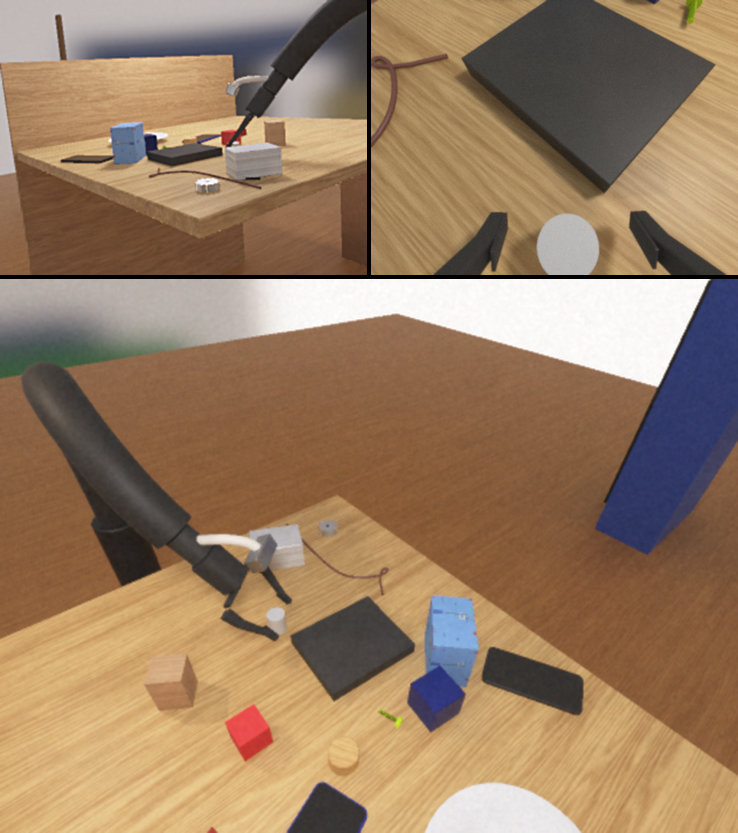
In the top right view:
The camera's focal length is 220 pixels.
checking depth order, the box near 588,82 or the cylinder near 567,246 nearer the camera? The cylinder is closest.
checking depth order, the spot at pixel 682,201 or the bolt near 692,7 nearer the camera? The spot at pixel 682,201 is closest.
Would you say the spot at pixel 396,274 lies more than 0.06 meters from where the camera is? yes
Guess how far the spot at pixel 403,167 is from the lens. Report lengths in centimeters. It's 16.0 centimeters away.
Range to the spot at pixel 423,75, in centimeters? 19.7 centimeters.
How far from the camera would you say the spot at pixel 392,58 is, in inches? Close to 8.2 inches.
